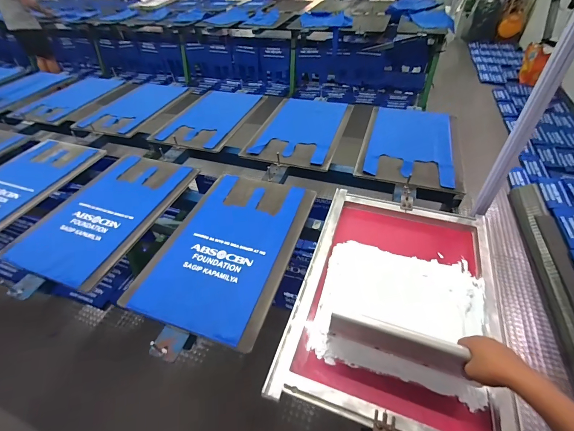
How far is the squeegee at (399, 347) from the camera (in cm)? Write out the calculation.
Endpoints: (329, 322), (467, 363)
Real span ≈ 29.0 cm
Span in the image = sqrt((467 - 329)^2 + (363 - 322)^2) = 144 px
Focal length ≈ 280 px
Distance = focal length * real span / span in the image = 280 * 29.0 / 144 = 56.4 cm
